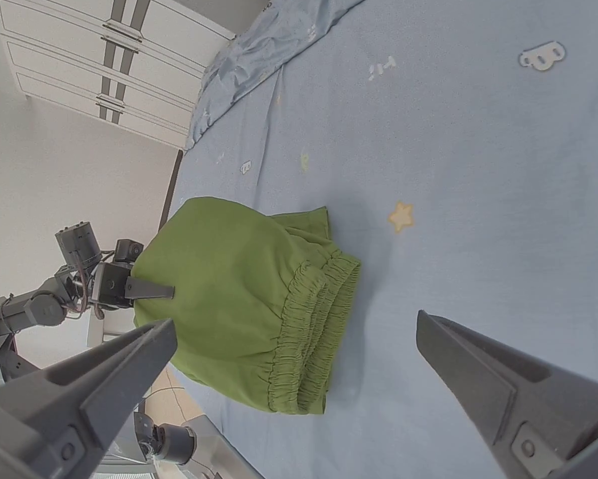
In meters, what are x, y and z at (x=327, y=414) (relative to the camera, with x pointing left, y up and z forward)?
(-0.037, -0.227, 0.310)

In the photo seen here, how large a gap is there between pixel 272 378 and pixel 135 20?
159.7 centimetres

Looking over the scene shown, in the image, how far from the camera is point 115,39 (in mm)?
982

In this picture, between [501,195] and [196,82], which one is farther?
[196,82]

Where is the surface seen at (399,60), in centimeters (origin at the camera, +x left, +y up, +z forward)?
(-15.2, 25.7, 31.2)

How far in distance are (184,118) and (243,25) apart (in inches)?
39.44

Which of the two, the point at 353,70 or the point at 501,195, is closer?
the point at 501,195

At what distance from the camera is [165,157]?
255.8cm

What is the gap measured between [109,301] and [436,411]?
37.1cm

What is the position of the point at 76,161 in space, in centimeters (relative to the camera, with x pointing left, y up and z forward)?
(245.8, 76.4, 219.7)

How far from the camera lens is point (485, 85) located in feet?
0.712

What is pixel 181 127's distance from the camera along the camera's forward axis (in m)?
1.931

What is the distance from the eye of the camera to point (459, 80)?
0.241m

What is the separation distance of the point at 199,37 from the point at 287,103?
3.301 feet

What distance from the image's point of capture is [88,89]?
1.386 meters

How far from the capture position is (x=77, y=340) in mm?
2459

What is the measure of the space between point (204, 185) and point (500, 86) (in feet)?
2.825

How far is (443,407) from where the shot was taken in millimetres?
212

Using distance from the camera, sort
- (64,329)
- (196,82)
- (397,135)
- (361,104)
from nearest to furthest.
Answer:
1. (397,135)
2. (361,104)
3. (196,82)
4. (64,329)

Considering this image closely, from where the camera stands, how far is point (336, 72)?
420mm

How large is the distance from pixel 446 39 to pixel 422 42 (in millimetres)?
38

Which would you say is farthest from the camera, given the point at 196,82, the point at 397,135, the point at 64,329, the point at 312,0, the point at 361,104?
the point at 64,329
